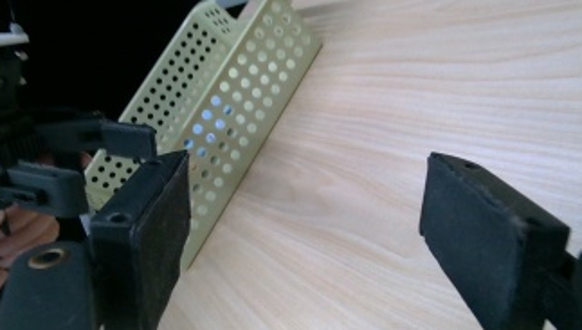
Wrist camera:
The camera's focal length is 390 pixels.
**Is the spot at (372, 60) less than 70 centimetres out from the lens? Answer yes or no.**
yes

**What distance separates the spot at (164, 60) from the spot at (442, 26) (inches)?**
about 13.7 inches

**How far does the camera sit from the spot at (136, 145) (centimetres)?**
about 25.7 centimetres

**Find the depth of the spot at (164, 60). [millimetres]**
about 502 millimetres

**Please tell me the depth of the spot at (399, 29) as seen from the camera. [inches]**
about 13.1 inches

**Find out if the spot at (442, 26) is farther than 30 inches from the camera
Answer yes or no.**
no

